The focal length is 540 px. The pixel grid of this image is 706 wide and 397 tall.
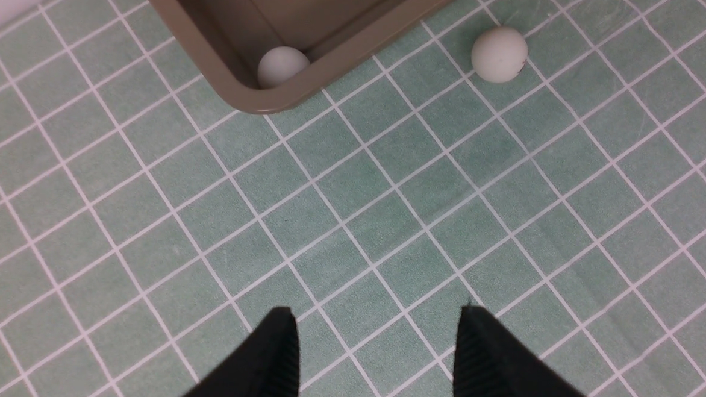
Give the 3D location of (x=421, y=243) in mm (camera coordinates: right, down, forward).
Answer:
(49, 32, 384)

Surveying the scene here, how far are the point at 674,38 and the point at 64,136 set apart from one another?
18.34 inches

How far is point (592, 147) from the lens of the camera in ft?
1.306

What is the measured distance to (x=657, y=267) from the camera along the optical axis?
1.239ft

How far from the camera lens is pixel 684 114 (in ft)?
1.322

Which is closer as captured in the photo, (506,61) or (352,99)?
(506,61)

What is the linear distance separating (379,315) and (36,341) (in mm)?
234

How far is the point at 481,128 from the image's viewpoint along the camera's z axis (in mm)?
402

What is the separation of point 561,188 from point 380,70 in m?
0.159

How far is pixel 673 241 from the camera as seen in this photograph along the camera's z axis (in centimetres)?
38.2

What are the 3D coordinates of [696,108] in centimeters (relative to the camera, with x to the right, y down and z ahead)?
(25.6, -6.7, 40.4)

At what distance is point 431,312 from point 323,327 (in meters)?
0.075

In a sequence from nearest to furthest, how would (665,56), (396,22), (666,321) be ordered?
(396,22), (666,321), (665,56)

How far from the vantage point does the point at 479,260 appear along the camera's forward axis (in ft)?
1.248

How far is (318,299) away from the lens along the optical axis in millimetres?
378

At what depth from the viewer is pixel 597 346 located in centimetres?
36.6

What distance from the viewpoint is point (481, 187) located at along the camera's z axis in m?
0.392

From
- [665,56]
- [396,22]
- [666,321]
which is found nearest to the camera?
[396,22]

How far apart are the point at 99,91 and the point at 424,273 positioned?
0.278m

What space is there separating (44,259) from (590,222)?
386 millimetres

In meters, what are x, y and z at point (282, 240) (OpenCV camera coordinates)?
(-0.050, 0.030, 0.388)

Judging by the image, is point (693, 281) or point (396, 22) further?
point (693, 281)

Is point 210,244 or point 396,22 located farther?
point 210,244
